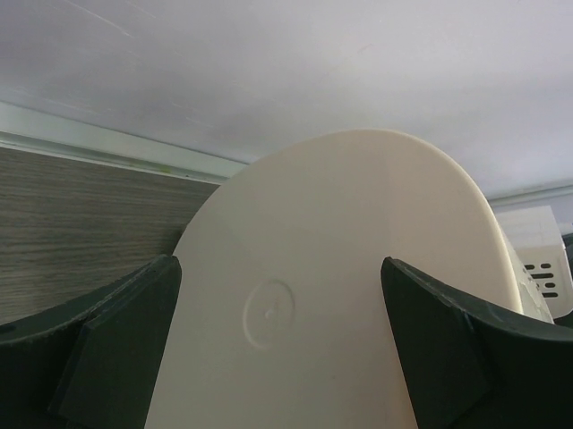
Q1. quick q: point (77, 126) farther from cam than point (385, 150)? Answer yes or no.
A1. Yes

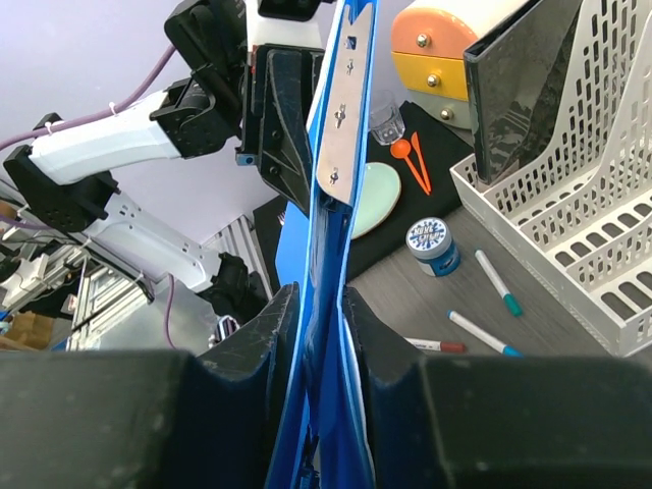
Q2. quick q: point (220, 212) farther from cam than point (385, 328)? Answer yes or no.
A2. Yes

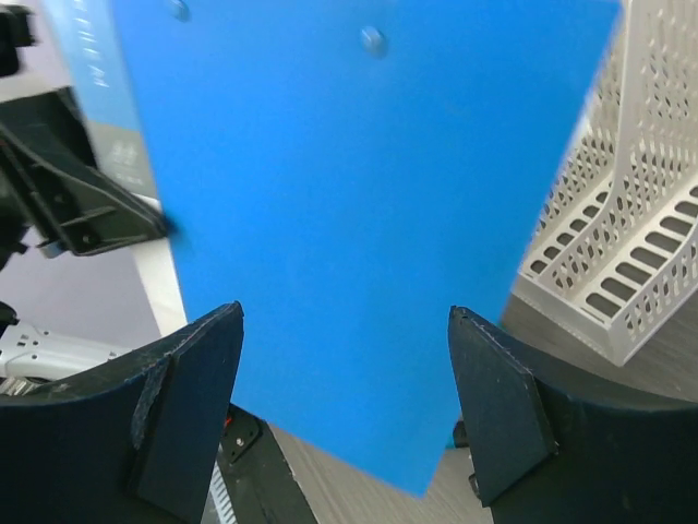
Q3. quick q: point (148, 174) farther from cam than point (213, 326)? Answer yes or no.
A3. Yes

